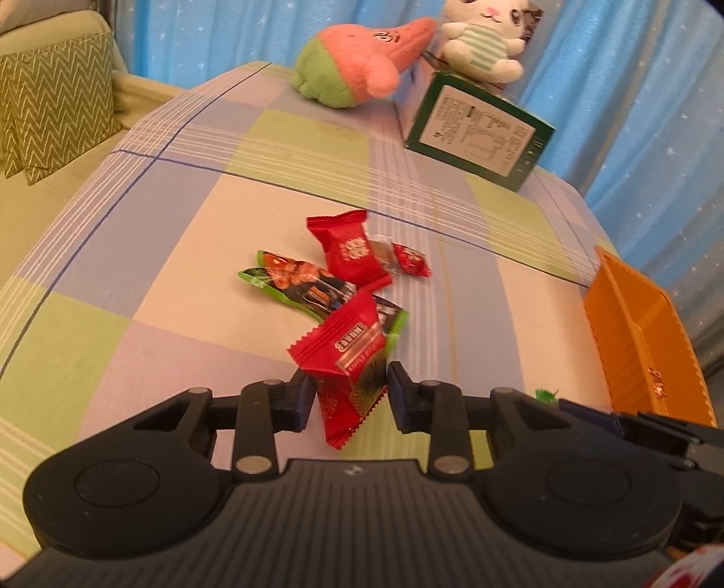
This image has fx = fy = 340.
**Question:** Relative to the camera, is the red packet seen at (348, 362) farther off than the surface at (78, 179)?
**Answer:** No.

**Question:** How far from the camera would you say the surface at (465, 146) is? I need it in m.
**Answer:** The surface at (465, 146) sits about 0.436 meters away.

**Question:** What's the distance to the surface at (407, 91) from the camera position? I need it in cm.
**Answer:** 49.7 centimeters.

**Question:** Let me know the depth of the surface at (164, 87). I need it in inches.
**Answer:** I'd estimate 30.5 inches.

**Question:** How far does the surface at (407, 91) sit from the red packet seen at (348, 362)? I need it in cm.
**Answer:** My estimate is 52.1 centimeters.

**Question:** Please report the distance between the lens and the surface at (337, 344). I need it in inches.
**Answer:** 5.2 inches, roughly.

